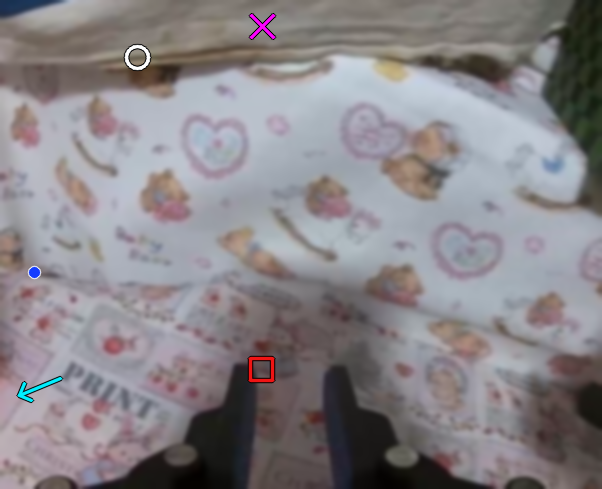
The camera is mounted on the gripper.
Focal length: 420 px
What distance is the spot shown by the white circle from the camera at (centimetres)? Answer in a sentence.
Relative to the camera, the spot shown by the white circle sits at a depth of 16.1 cm.
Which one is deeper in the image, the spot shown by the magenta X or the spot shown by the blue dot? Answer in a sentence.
Of the two, the spot shown by the blue dot and the spot shown by the magenta X, the farther is the spot shown by the blue dot.
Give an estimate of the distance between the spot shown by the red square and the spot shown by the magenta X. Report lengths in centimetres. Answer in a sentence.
The straight-line distance between the spot shown by the red square and the spot shown by the magenta X is 16.0 cm.
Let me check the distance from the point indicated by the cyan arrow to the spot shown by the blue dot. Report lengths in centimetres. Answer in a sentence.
The estimated distance from the spot shown by the blue dot to the point indicated by the cyan arrow is 15.4 cm.
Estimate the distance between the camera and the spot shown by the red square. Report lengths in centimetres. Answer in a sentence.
From where the picture was taken, the spot shown by the red square is about 20.3 cm away.
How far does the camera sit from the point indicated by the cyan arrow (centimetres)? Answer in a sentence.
The point indicated by the cyan arrow appears at a camera distance of 16.1 cm.
